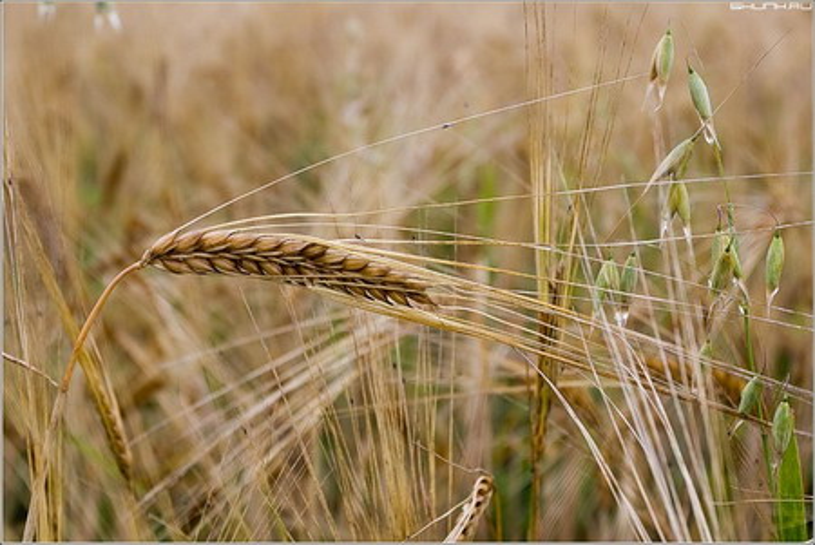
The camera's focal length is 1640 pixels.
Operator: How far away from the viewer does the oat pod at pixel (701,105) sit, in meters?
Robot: 0.456 m
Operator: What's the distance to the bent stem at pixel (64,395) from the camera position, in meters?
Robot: 0.485 m
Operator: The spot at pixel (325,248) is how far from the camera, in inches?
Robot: 17.5 in
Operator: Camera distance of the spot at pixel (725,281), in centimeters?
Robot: 45.2 cm
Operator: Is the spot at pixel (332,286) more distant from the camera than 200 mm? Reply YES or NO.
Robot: YES
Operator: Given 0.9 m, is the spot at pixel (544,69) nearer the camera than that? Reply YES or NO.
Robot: YES
